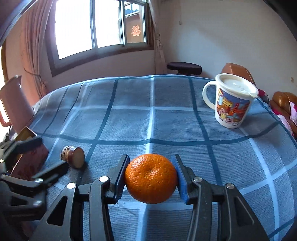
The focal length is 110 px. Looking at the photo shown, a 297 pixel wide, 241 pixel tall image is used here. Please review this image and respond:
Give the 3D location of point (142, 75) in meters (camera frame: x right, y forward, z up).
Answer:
(-0.129, 1.880, 0.931)

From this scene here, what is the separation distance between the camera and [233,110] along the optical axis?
0.171m

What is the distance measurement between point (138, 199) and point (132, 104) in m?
0.224

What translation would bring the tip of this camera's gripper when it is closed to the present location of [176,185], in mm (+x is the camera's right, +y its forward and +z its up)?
(21, -45, -11)

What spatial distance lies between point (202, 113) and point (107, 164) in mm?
225

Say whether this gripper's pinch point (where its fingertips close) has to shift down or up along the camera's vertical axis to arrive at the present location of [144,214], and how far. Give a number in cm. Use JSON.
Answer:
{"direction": "down", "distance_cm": 5.8}

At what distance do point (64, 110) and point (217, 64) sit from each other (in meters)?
2.321

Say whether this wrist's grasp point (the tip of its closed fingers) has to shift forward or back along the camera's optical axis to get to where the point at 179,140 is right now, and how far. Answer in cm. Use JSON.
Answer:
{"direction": "forward", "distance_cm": 5.9}

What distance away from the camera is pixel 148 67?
192.3 centimetres

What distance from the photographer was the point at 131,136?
200 millimetres

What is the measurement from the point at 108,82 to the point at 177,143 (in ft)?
0.837

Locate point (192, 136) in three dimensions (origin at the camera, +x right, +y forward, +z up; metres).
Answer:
(0.076, 0.194, -0.016)

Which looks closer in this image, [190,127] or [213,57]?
[190,127]

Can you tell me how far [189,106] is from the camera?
258 mm

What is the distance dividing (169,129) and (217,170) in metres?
0.113

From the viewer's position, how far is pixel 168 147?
177mm

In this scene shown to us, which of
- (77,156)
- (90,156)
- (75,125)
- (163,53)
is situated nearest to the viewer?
(77,156)

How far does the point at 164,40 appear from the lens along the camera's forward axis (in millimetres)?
1844

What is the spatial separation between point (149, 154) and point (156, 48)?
231.6 cm

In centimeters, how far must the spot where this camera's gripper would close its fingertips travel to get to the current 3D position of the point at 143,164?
4.1

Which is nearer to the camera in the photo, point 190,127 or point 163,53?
point 190,127

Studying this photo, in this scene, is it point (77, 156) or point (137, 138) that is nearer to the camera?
point (77, 156)

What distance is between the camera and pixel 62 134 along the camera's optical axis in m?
0.205

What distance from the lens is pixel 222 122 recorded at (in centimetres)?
21.0

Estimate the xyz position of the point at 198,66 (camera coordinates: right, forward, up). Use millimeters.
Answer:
(799, 1550, 999)

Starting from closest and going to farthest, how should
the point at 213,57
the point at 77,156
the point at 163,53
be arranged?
1. the point at 77,156
2. the point at 213,57
3. the point at 163,53

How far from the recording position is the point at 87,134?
21.1 cm
